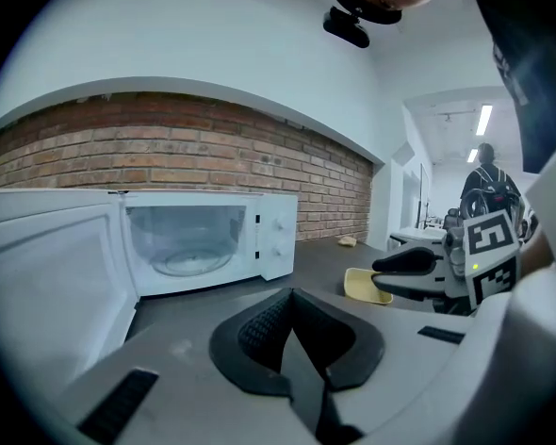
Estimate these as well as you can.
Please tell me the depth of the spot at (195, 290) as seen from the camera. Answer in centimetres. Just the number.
32.3
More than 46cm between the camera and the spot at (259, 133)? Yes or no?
Yes.
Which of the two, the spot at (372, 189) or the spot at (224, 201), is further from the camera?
spot at (372, 189)
